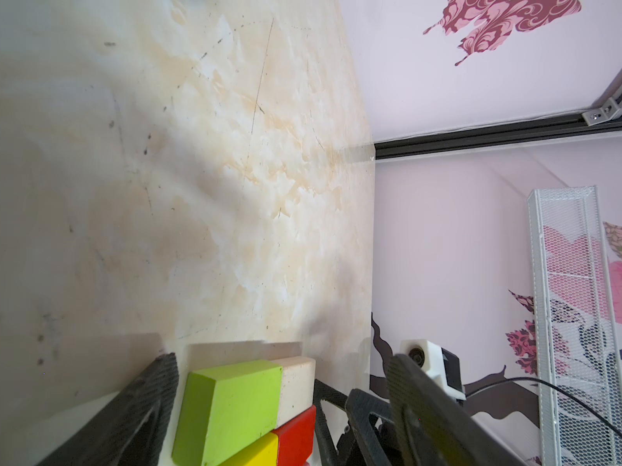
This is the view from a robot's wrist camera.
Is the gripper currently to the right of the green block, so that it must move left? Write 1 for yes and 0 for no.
1
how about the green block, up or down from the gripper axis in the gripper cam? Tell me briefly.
Down, in its own frame.
